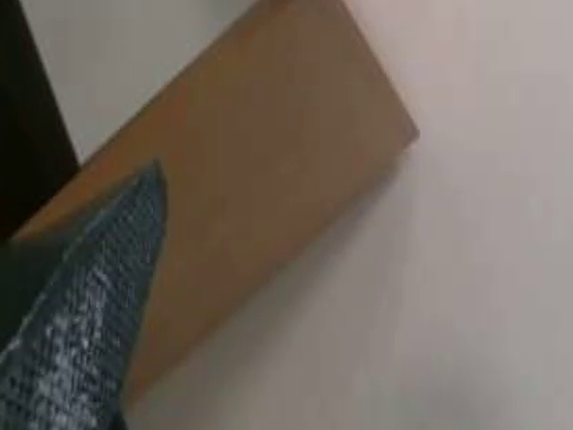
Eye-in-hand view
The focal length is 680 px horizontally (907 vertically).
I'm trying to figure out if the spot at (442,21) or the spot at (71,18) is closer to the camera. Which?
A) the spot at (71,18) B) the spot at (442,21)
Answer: A)
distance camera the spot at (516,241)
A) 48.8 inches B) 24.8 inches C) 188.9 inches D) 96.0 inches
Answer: B)
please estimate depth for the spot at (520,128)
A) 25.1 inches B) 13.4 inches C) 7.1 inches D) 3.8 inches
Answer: A)
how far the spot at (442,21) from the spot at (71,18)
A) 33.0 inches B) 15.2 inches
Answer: B)
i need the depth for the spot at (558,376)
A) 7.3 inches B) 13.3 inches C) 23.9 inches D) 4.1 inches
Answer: C)
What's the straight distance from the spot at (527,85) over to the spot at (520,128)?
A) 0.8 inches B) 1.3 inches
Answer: B)
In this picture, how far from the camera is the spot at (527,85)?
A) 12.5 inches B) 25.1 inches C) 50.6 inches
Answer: B)
